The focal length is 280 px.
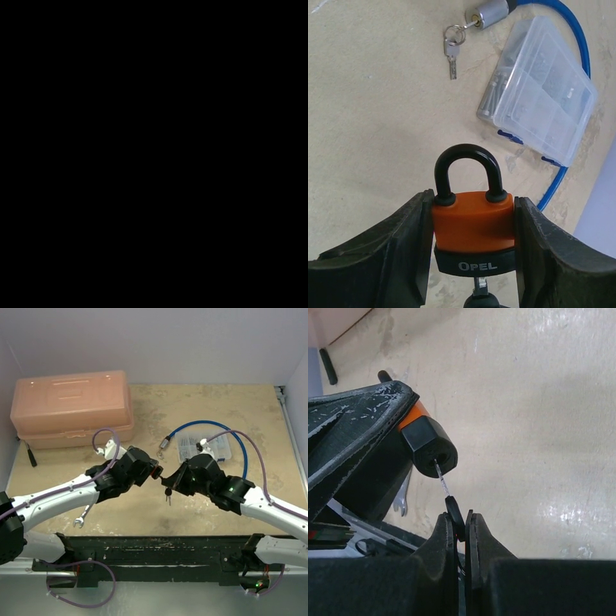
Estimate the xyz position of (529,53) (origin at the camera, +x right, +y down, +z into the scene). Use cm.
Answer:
(7.6, -11.2, 30.4)

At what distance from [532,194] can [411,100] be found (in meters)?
0.284

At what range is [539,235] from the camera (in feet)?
0.286

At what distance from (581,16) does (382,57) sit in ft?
1.112

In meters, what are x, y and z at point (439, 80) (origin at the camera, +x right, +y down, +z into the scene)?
(-0.022, -0.074, 0.283)

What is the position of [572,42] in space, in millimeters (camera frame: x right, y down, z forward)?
(173, -176, 419)

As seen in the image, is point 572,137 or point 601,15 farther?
point 601,15

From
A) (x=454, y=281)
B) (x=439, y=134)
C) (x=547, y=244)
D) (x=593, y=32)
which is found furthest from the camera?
(x=593, y=32)

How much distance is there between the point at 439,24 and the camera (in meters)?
0.265

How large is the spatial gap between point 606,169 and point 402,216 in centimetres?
70.3

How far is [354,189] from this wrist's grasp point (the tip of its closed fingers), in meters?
0.149

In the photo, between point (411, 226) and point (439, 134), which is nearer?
point (411, 226)

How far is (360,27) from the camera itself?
0.224 meters

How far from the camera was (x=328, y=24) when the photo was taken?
0.689 feet

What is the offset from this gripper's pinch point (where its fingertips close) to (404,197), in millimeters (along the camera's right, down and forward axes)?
(-66, 20, 146)

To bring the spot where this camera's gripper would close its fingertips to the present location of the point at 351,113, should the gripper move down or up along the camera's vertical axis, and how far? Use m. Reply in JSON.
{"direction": "up", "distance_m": 0.059}

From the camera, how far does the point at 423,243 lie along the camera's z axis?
0.385 feet

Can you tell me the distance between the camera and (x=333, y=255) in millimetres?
75

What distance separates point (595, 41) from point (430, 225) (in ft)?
1.587

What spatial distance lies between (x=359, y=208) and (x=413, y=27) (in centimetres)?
17.1

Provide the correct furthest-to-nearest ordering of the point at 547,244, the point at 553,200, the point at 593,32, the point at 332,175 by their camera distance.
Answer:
the point at 553,200 → the point at 593,32 → the point at 332,175 → the point at 547,244

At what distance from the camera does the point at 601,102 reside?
0.550 meters

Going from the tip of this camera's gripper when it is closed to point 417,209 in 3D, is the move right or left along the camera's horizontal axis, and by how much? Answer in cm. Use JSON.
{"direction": "left", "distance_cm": 2.5}

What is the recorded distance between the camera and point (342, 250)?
0.078 metres

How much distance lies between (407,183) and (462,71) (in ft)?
0.432

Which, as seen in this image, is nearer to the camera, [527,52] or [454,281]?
[527,52]

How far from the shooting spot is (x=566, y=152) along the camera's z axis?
414 millimetres
